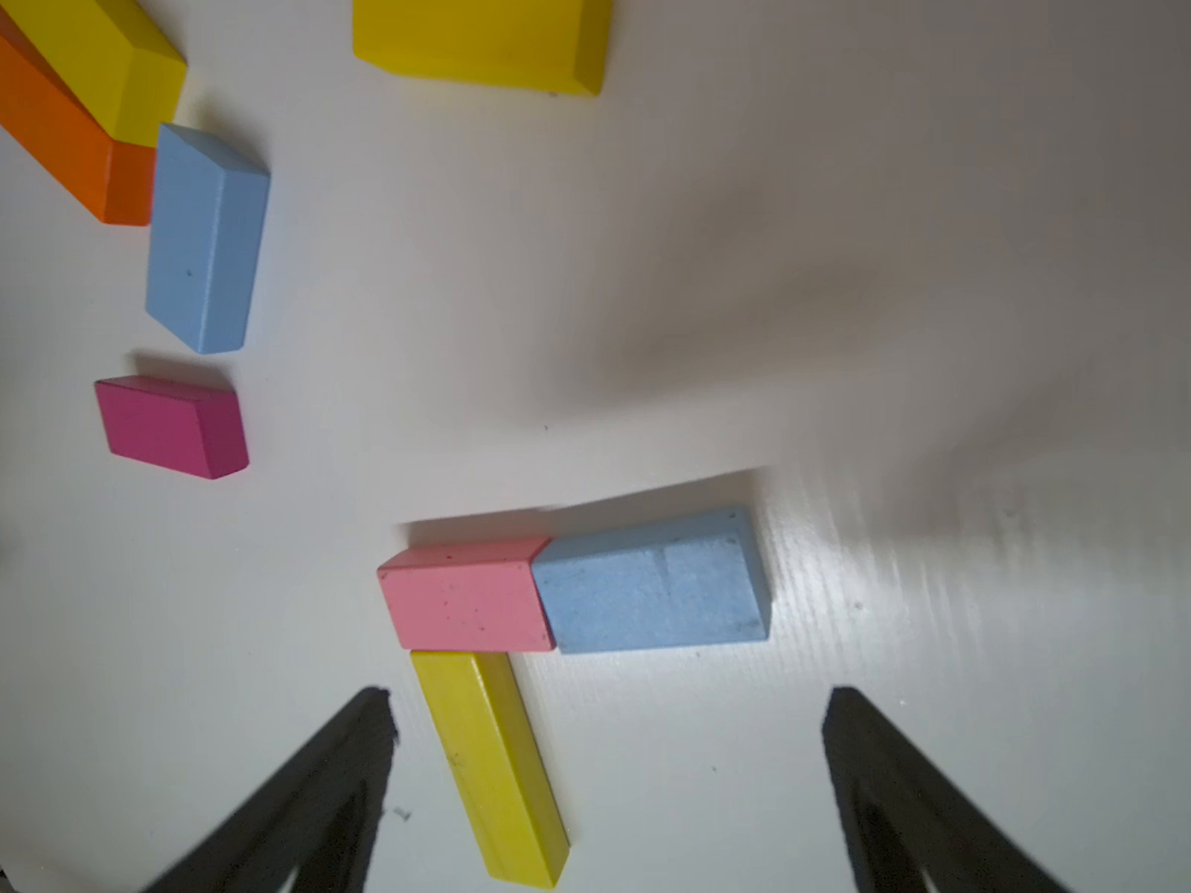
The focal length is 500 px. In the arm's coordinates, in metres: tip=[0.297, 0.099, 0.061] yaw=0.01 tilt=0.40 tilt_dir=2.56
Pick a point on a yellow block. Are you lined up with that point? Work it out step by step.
Yellow block: pixel (469, 683)
Going straight down, the gripper lands at: (653, 612)
Gap right in the image ~ -0.061 m
Gap up in the image ~ -0.040 m
Image right, in the arm's axes = (cos(yaw), sin(yaw)) = (cos(0.01), sin(0.01)) = (1.000, 0.010)
Image up, in the arm's axes = (-sin(yaw), cos(yaw)) = (-0.010, 1.000)
Move = gap right * image right + gap up * image up = -0.061 * (1.000, 0.010) + (-0.040) * (-0.010, 1.000) = (-0.061, -0.041) m
Target = tip + move = (0.297, 0.099) + (-0.061, -0.041) = (0.236, 0.058) m
Distance to move = sqrt((-0.061)**2 + (-0.041)**2) = 0.073 m
Lined up (within 0.02 m)? 0.073 >= 0.02, so no
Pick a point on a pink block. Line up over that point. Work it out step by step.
Pink block: pixel (176, 426)
Going straight down, the gripper lands at: (653, 612)
Gap right in the image ~ -0.178 m
Gap up in the image ~ 0.033 m
Image right, in the arm's axes = (cos(yaw), sin(yaw)) = (cos(0.01), sin(0.01)) = (1.000, 0.010)
Image up, in the arm's axes = (-sin(yaw), cos(yaw)) = (-0.010, 1.000)
Move = gap right * image right + gap up * image up = -0.178 * (1.000, 0.010) + 0.033 * (-0.010, 1.000) = (-0.178, 0.031) m
Target = tip + move = (0.297, 0.099) + (-0.178, 0.031) = (0.119, 0.130) m
Distance to move = sqrt((-0.178)**2 + 0.031**2) = 0.181 m
Already lined up (within 0.02 m)? 0.181 >= 0.02, so no
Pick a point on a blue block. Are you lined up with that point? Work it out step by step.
Blue block: pixel (211, 187)
Going straight down, the gripper lands at: (653, 612)
Gap right in the image ~ -0.138 m
Gap up in the image ~ 0.103 m
Image right, in the arm's axes = (cos(yaw), sin(yaw)) = (cos(0.01), sin(0.01)) = (1.000, 0.010)
Image up, in the arm's axes = (-sin(yaw), cos(yaw)) = (-0.010, 1.000)
Move = gap right * image right + gap up * image up = -0.138 * (1.000, 0.010) + 0.103 * (-0.010, 1.000) = (-0.139, 0.102) m
Target = tip + move = (0.297, 0.099) + (-0.139, 0.102) = (0.158, 0.201) m
Distance to move = sqrt((-0.139)**2 + 0.102**2) = 0.172 m
Lined up (within 0.02 m)? 0.172 >= 0.02, so no
